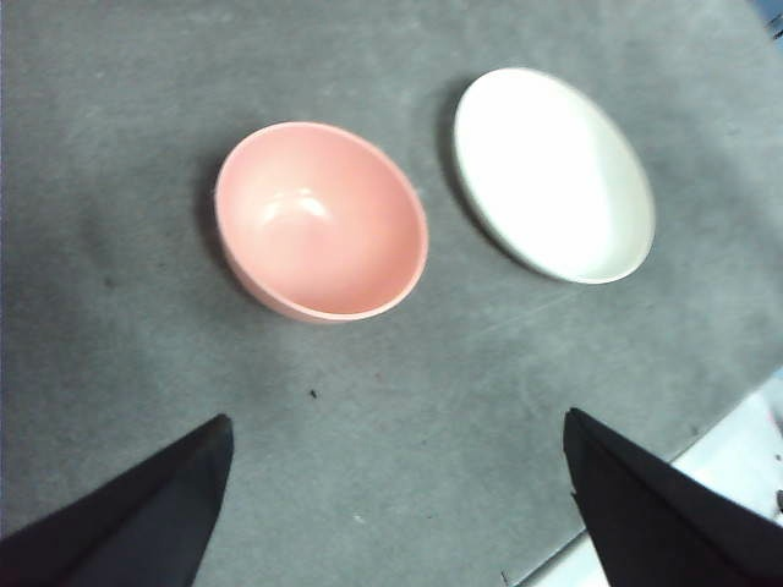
### Left/right offset of the bowl at (322, 225) with respect to the end effector? In millimeters, please. No need to be exact.
Left 52 mm.

### Lateral offset, tool tip to the white plate at (556, 184)? In millimeters, please. No need to be exact.
Right 134 mm.

### Does the TCP fall short of the bowl at (322, 225) after 100 mm along its heading? (yes/no)
Yes.

### how much further does the gripper need to advance to be level with the white plate at (556, 184)
In millimeters, please. No need to be exact.
382 mm.

